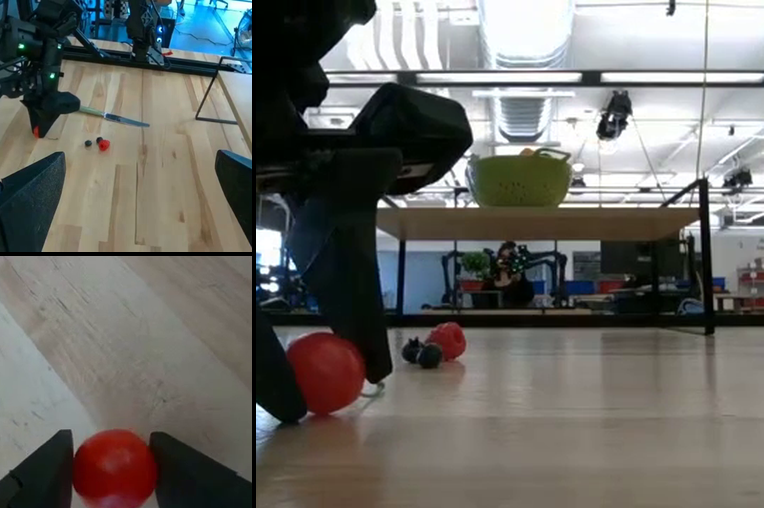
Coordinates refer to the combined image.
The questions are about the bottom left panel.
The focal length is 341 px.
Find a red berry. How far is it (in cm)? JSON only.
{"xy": [113, 471], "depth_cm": 9.0}
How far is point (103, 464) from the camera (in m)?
0.091
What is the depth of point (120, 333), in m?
0.117
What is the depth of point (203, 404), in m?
0.107
